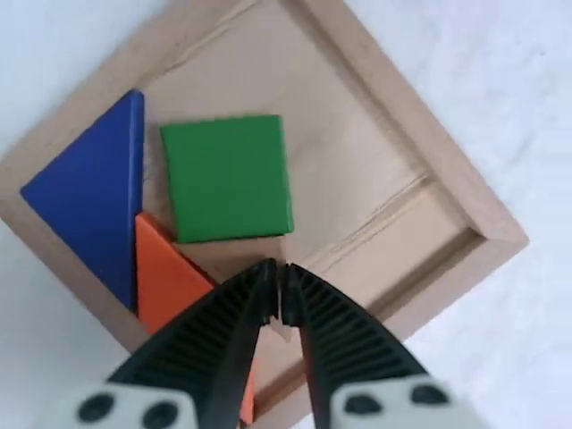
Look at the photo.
Q1. Guess how far point (148,344) is from the lens.
A1. 91 millimeters

Q2. Depth reading at point (133,188)?
A2. 125 millimeters

Q3. How far off is point (367,77) from point (112,137)?
A3. 79 millimeters

Q4. Range to point (367,77)?
A4. 122 millimeters

